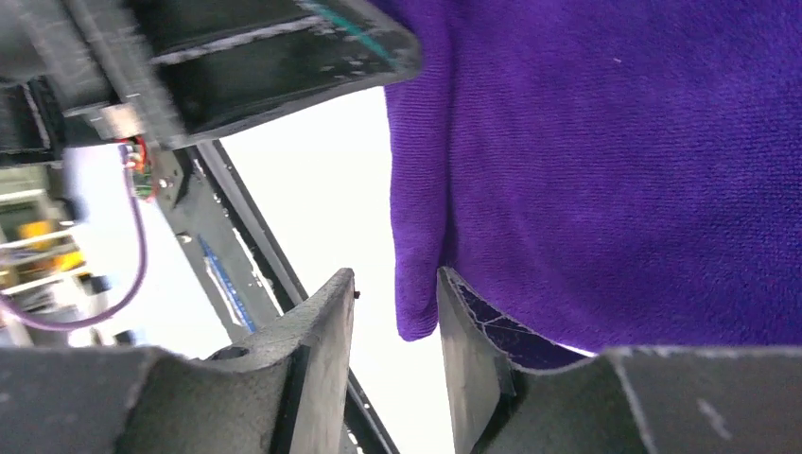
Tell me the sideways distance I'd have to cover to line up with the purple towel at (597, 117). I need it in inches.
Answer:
2.4 to the right
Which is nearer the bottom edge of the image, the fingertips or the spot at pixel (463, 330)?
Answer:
the spot at pixel (463, 330)
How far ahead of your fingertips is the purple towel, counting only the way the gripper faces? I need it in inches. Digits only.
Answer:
0.8
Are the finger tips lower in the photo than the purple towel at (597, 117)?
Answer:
yes
